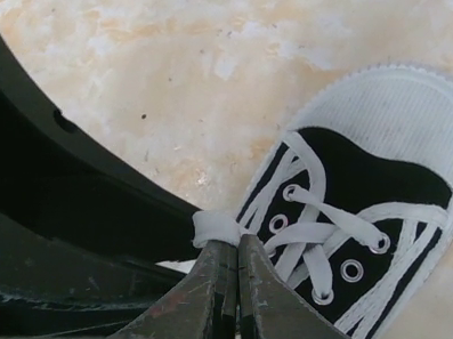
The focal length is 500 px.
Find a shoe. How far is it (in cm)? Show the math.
Location: (362, 187)
Endpoints: (291, 122), (448, 243)
Size in pixels = √((448 − 291)² + (243 − 122)²) = 198 px
Actual size ≈ 8.6 cm
Distance = focal length × actual size ÷ size in pixels = 500 × 8.6 ÷ 198 = 21.7 cm
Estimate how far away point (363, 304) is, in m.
0.188
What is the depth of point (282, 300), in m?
0.094
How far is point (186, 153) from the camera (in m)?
0.290
